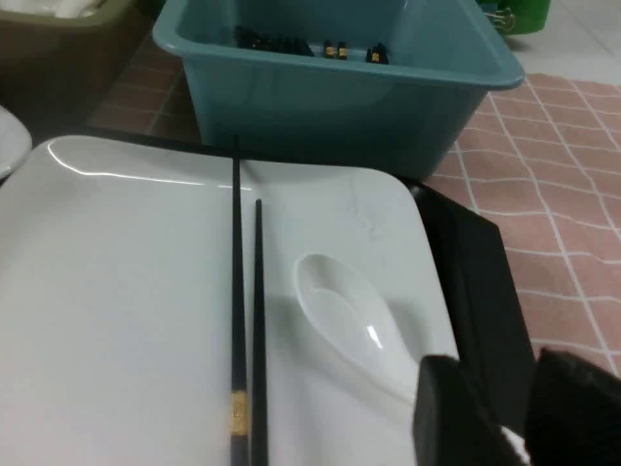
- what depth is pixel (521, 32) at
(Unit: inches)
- Approximately 26.2 in.
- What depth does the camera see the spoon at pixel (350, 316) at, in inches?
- It's roughly 11.9 in from the lens.
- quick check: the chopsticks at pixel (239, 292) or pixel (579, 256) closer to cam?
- Should be the chopsticks at pixel (239, 292).
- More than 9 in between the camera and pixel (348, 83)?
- Yes.
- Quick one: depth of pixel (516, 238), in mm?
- Pixel (516, 238) sits about 389 mm away.
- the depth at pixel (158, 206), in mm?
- The camera is 350 mm from pixel (158, 206).
